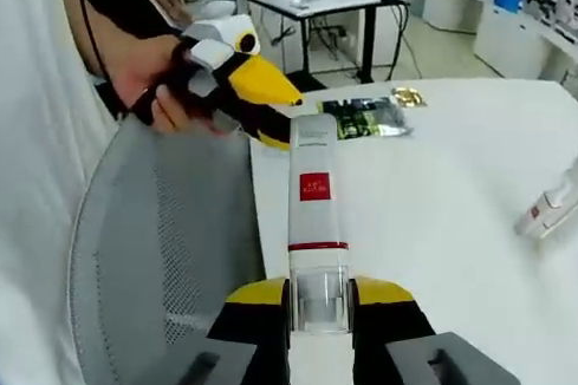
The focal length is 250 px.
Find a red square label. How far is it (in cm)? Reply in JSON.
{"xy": [313, 193], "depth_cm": 12.1}
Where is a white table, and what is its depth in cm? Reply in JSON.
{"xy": [460, 246], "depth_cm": 27.6}
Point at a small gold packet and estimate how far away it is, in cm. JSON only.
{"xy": [410, 95], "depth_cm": 48.9}
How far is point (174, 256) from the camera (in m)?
0.206
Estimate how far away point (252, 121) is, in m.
0.193
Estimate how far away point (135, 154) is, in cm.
20.8
